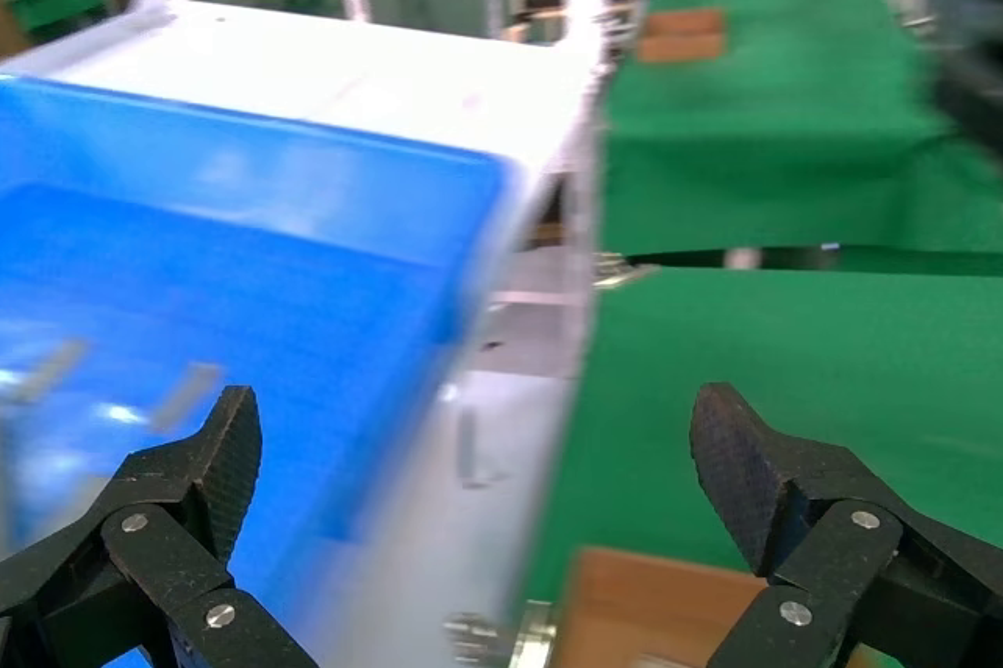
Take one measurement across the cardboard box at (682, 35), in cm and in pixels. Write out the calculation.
Real size ≈ 17.2 cm
Endpoints: (639, 39), (723, 32)
Apparent size = √((723 - 639)² + (39 - 32)²) = 84 px
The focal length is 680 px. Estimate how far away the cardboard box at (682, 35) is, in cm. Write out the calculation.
Depth = focal length × real size / apparent size = 680 × 17.2 / 84 = 139.2 cm
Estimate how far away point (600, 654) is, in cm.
48.7
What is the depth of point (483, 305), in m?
0.359
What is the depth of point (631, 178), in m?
1.266
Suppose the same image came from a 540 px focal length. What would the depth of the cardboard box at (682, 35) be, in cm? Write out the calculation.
Depth = focal length × real size / apparent size = 540 × 17.2 / 84 = 110.6 cm
